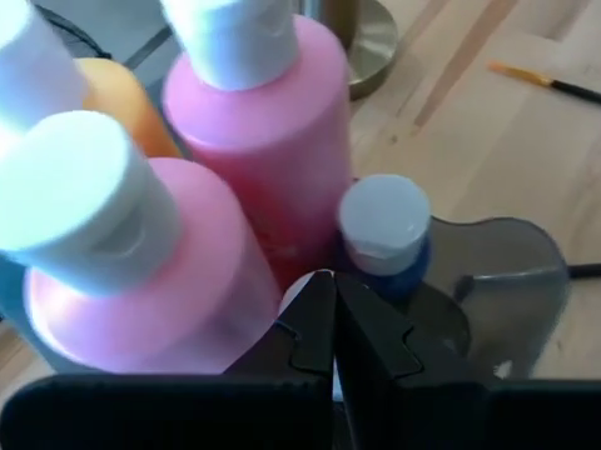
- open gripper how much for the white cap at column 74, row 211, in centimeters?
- 3.2 cm.
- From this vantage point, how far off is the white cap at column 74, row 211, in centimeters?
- 6.3 cm.
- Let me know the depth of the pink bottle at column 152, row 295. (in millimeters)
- 80 mm.
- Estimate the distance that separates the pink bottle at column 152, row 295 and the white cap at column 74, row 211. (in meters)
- 0.024 m.
